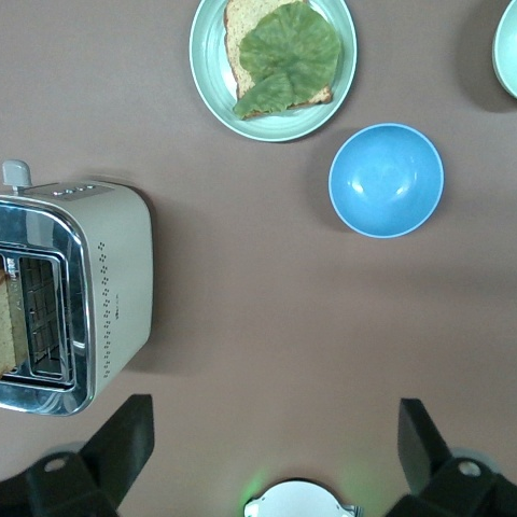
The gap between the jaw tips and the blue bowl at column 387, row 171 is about 42.1 cm.
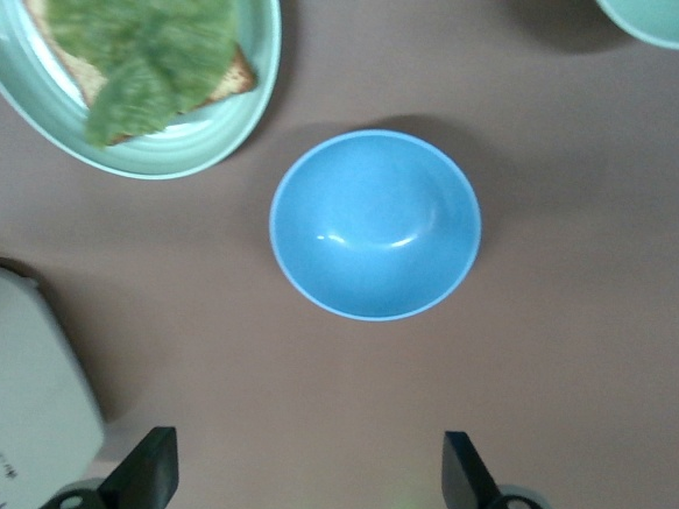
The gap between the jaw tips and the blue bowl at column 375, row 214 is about 20.0 cm.
